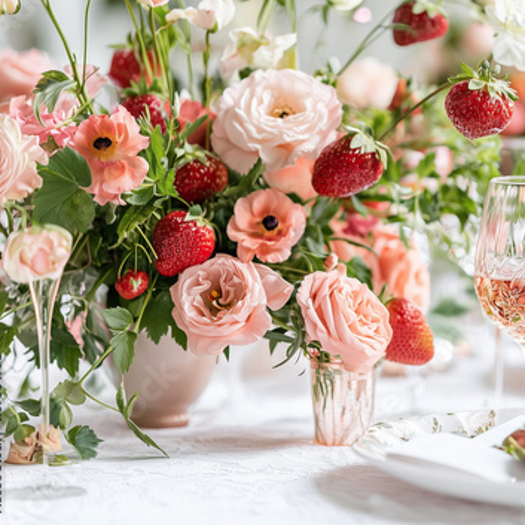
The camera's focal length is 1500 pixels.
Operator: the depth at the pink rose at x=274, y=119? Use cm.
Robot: I'd estimate 100.6 centimetres.
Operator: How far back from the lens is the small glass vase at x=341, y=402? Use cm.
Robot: 102.5 centimetres.
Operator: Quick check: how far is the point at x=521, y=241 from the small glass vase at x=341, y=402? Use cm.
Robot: Just about 17.5 centimetres.
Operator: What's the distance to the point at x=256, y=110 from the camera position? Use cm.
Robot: Its depth is about 101.0 centimetres.
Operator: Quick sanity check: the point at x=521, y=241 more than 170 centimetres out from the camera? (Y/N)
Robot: N.
